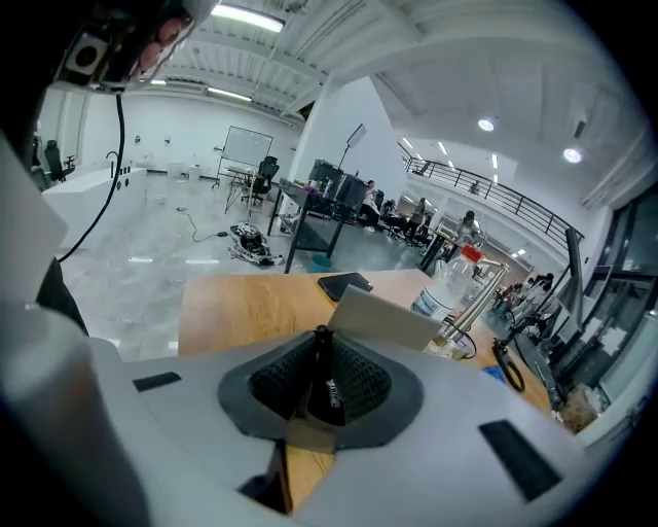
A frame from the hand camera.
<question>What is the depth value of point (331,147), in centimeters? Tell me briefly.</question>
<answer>The range from the camera to point (331,147) is 250.5 cm.</answer>
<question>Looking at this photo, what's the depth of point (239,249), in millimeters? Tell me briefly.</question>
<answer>Looking through the camera, point (239,249) is about 1740 mm away.</answer>
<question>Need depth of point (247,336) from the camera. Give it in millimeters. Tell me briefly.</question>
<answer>The range from the camera to point (247,336) is 209 mm.</answer>
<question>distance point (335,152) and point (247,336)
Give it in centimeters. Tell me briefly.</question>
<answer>The vector from point (335,152) to point (247,336) has a length of 323.8 cm.</answer>
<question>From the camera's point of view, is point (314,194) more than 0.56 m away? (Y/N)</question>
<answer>Y</answer>
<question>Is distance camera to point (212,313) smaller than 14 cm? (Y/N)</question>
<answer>N</answer>
